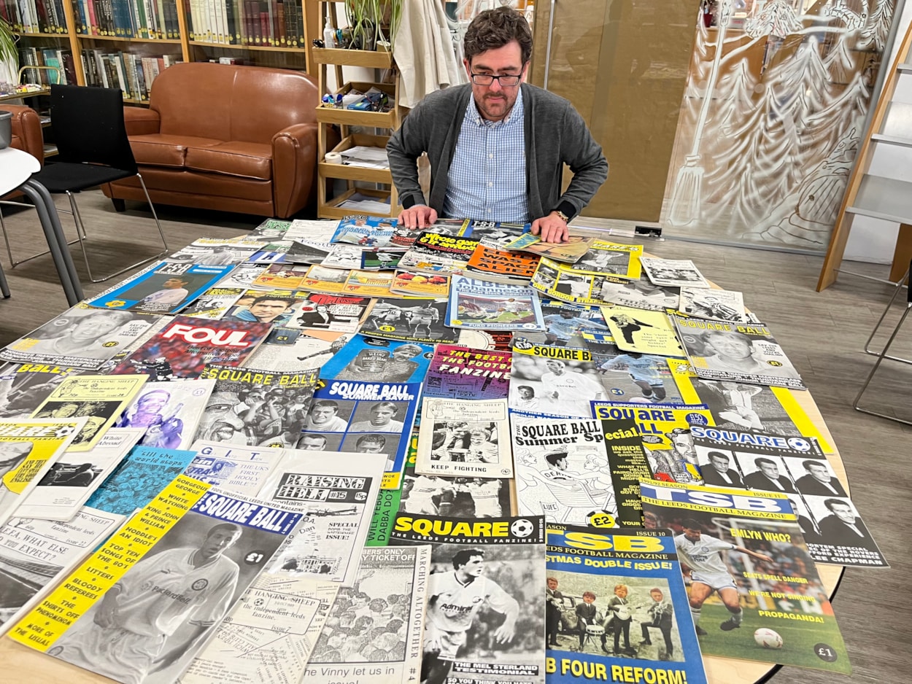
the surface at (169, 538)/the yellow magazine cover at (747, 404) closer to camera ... The surface at (169, 538)
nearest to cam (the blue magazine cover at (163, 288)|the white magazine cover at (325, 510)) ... The white magazine cover
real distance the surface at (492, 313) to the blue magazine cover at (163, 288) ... 51.0 centimetres
